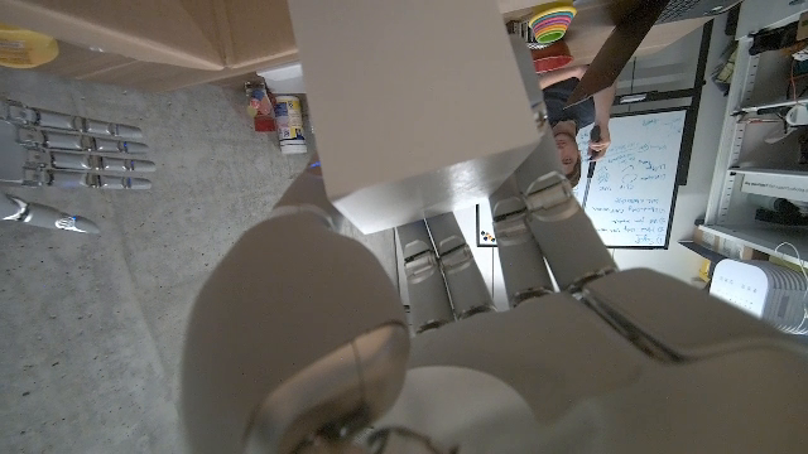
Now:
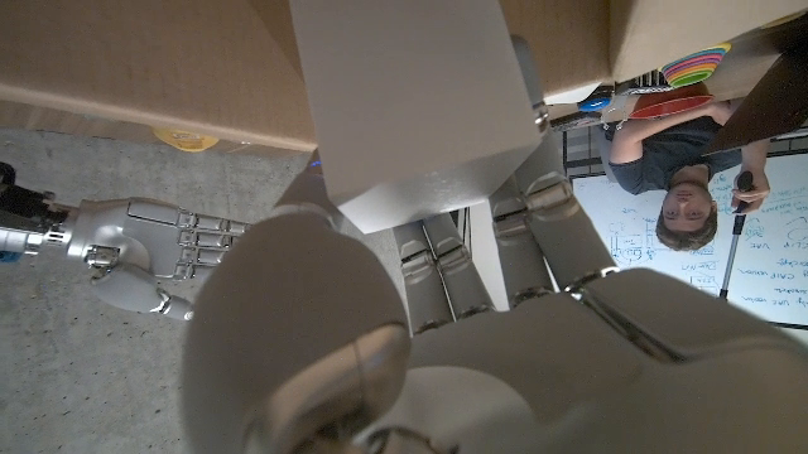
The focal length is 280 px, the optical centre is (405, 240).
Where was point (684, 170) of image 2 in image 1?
[560, 124]
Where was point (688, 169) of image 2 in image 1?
[563, 123]
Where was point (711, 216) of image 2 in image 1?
[578, 162]
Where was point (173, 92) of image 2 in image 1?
out of view
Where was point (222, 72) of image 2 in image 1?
out of view
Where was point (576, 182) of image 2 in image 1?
hidden
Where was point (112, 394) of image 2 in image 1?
out of view
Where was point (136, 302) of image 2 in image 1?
out of view
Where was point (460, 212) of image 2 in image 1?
hidden
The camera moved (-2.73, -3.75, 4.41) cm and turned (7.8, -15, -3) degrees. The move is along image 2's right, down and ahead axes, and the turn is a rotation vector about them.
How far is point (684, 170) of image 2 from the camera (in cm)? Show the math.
Match in image 1: (560, 124)
Lens distortion: small, but non-square pixels can throw off triangulation
Depth by eye ≈ 118.6 cm
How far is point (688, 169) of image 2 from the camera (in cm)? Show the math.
Match in image 1: (563, 123)
Lens distortion: small, but non-square pixels can throw off triangulation
Depth by eye ≈ 118.0 cm
